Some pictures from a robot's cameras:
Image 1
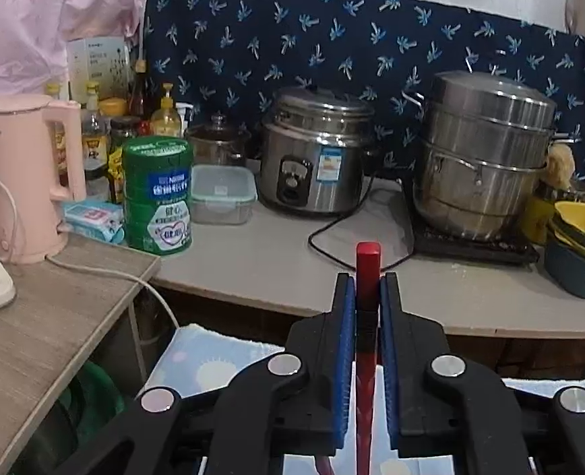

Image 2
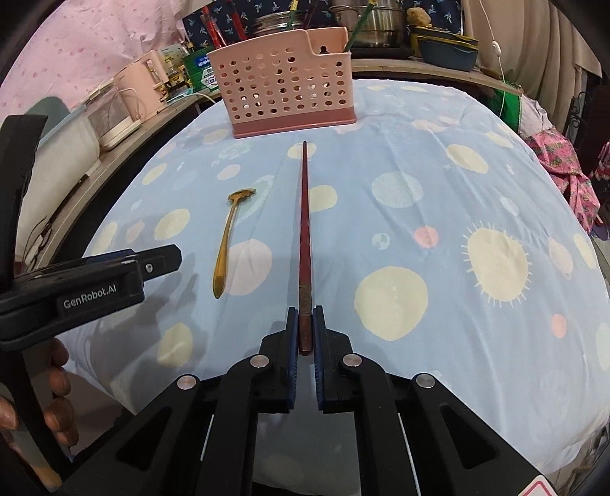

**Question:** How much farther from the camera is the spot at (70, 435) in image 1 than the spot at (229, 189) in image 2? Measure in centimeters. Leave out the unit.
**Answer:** 36.4

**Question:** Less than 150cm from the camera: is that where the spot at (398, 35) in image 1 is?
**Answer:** Yes

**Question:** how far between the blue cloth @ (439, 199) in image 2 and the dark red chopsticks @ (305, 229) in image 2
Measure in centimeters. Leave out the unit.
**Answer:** 11.7

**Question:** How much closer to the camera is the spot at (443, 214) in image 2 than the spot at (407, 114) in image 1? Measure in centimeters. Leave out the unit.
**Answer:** 88.7

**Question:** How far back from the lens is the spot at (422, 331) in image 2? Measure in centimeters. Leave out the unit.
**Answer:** 12.1

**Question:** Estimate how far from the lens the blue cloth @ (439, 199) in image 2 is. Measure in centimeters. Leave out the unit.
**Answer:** 17.4

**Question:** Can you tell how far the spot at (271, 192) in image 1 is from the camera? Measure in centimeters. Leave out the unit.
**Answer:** 89.9

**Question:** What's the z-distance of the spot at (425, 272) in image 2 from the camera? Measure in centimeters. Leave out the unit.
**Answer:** 14.1

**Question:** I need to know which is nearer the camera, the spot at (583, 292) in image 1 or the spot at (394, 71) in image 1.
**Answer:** spot at (583, 292) in image 1

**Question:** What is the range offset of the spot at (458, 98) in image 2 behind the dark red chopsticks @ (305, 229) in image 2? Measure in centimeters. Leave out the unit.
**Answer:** 17.1

